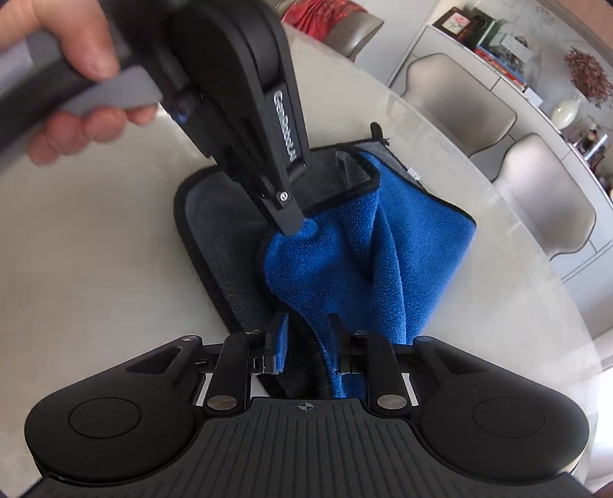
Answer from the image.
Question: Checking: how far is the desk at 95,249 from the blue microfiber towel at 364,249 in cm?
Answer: roughly 19.9 cm

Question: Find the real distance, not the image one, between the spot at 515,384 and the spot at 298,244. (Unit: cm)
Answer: roughly 16.8 cm

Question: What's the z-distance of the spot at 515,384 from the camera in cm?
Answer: roughly 5.3 cm

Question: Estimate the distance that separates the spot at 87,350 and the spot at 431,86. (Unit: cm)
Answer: roughly 122.1 cm

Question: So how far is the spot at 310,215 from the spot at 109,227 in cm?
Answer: roughly 15.9 cm

